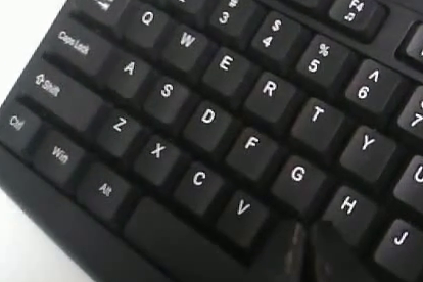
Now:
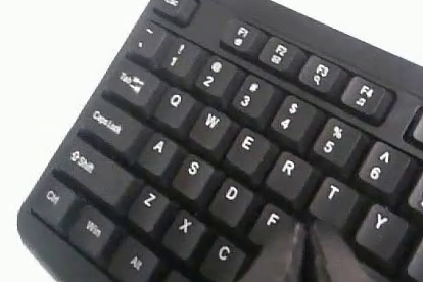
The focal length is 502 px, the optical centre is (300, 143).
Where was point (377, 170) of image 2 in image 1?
[365, 89]
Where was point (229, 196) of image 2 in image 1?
[205, 119]
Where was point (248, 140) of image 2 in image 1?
[226, 60]
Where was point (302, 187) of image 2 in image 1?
[284, 109]
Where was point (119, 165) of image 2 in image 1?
[86, 87]
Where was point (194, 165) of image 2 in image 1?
[168, 86]
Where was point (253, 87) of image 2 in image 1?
[233, 3]
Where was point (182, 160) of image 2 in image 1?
[155, 83]
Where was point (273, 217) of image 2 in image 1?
[252, 140]
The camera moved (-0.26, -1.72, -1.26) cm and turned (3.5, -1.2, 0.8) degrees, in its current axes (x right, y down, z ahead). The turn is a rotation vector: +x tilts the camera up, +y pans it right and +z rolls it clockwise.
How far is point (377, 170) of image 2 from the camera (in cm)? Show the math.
Same point in image 1: (365, 89)
Lens distortion: small
Without the rotation = (365, 89) rotated by (-3.5, 1.2, -0.8) degrees = (375, 119)
Disparity in y = 119 − 170 = -51 px
Pixels from centre = 119 − 143 = -24 px
Depth = (focal length × move down − pixels from centre × move ahead) ÷ disparity = (502 × (-1.72) − (-24) × (-1.26)) ÷ (-51) = (-863.44 − 30.24) ÷ (-51) = -893.68 ÷ (-51) = 17.5 cm
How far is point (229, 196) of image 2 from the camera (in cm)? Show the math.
Same point in image 1: (205, 119)
Lens distortion: small
Without the rotation = (205, 119) rotated by (-3.5, 1.2, -0.8) degrees = (216, 151)
Disparity in y = 151 − 196 = -45 px
Pixels from centre = 151 − 143 = 8 px
Depth = (focal length × move down − pixels from centre × move ahead) ÷ disparity = (502 × (-1.72) − 8 × (-1.26)) ÷ (-45) = (-863.44 − (-10.08)) ÷ (-45) = -853.36 ÷ (-45) = 19.0 cm
